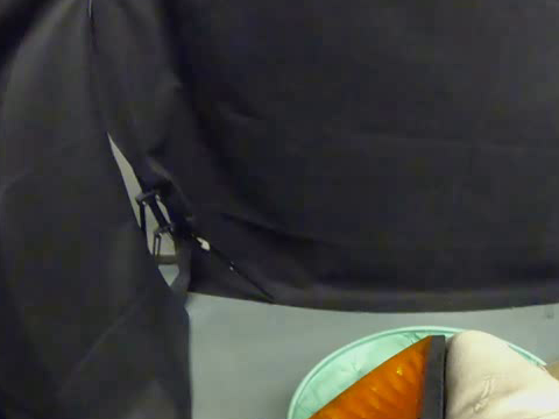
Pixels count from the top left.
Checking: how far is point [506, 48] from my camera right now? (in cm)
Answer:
Roughly 48.1 centimetres from the viewpoint.
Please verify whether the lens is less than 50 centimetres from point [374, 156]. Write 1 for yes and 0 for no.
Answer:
0
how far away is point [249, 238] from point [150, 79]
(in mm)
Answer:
Close to 506 millimetres.
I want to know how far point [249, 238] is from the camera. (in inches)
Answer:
I'd say 39.0 inches.
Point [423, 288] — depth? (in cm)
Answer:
It's 102.5 centimetres away.
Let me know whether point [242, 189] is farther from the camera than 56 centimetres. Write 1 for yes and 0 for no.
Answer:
1
